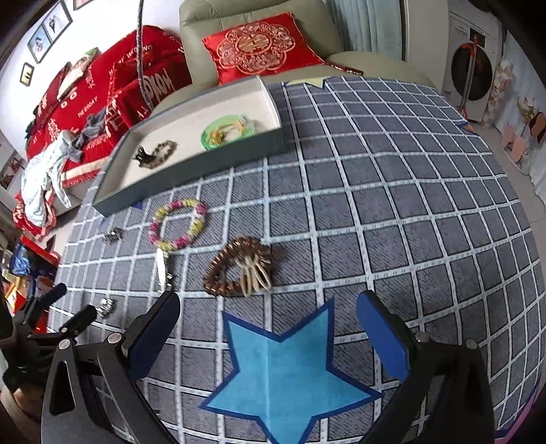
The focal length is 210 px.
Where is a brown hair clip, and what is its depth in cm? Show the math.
Pixel: (247, 253)
Edge pixels: (237, 238), (237, 294)
Apparent size = 294 - 238 = 56 px
True size ≈ 4.3 cm
Distance = focal length · true size / apparent size = 210 · 4.3 / 56 = 16.1 cm
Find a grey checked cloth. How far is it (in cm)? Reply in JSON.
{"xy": [387, 199], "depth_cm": 17.0}
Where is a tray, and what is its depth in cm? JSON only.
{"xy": [122, 182], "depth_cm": 28.7}
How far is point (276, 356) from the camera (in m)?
0.132
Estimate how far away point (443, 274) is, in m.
0.126
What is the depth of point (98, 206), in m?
0.233
